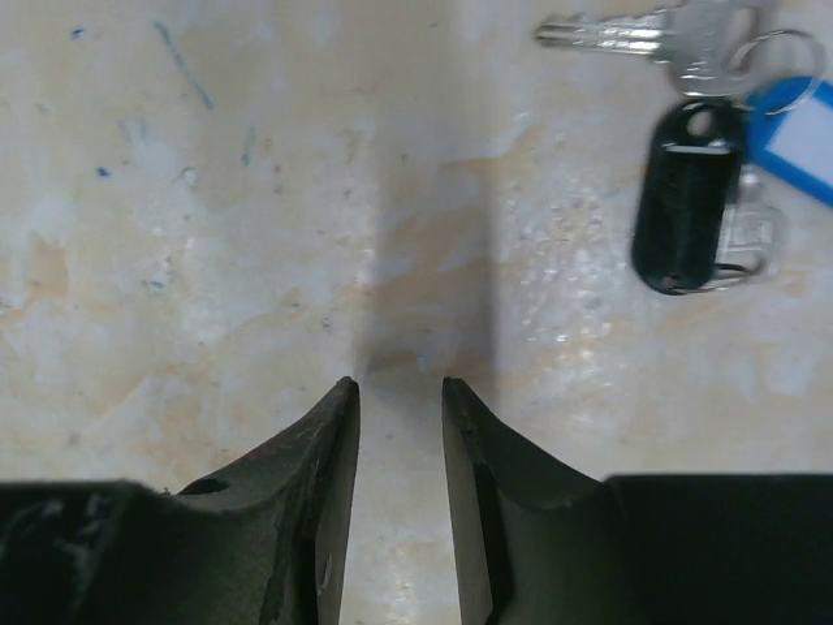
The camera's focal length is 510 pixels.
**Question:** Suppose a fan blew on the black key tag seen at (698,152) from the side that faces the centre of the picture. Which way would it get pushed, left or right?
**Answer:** right

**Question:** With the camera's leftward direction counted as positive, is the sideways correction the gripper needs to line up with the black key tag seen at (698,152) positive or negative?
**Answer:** negative

